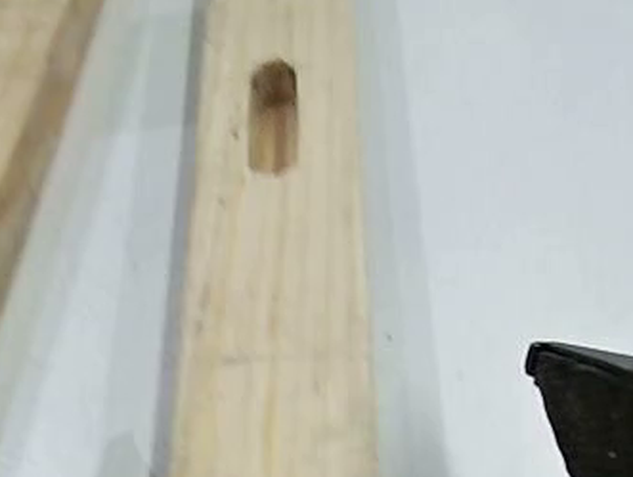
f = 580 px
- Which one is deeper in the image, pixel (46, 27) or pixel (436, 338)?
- pixel (46, 27)
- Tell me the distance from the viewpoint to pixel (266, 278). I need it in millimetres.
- 114 mm
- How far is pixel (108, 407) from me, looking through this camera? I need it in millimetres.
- 120 mm
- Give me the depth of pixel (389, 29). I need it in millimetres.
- 182 mm
